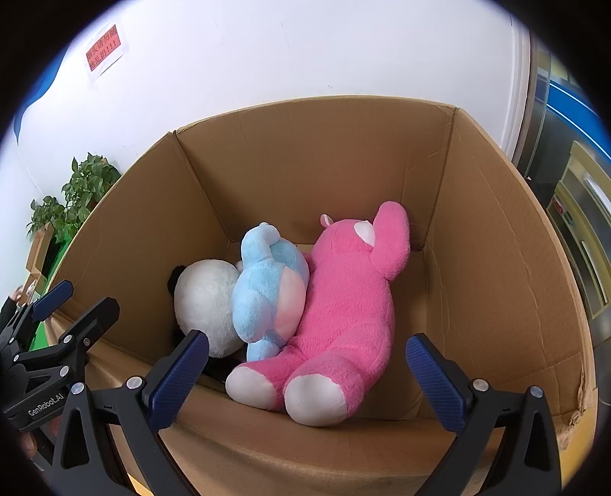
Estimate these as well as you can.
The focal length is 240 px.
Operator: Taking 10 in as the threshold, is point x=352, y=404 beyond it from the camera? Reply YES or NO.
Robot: NO
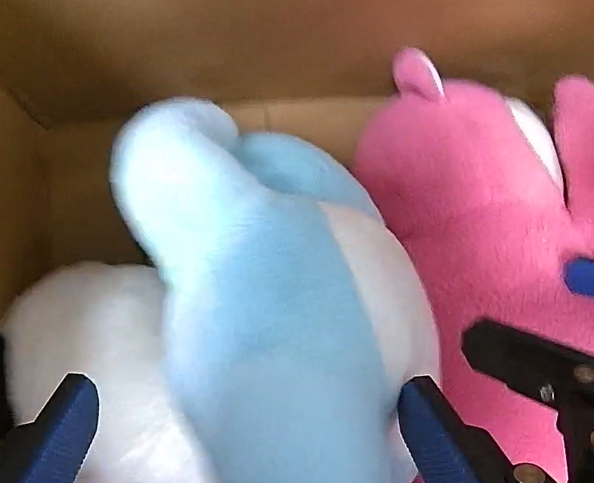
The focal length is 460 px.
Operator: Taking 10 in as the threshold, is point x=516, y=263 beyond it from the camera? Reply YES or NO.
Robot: NO
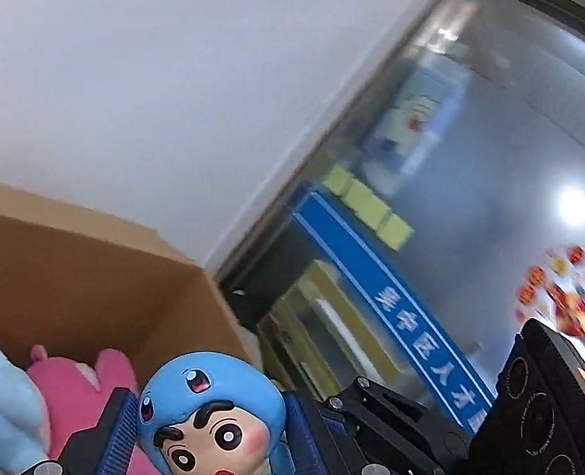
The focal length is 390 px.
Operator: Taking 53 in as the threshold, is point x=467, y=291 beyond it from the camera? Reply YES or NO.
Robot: NO
